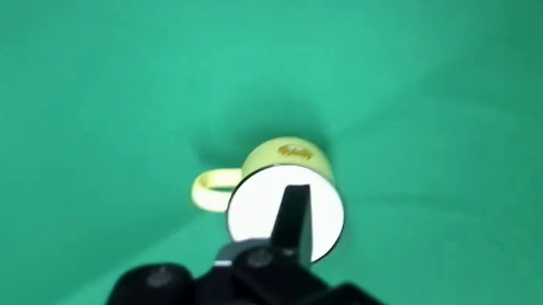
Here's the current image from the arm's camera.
d(pixel 359,105, the mug located at 258,206) (cm) = 13.8
depth reading for the mug located at 258,206 (cm) = 44.8
pixel 359,105 range from camera (cm) = 50.9
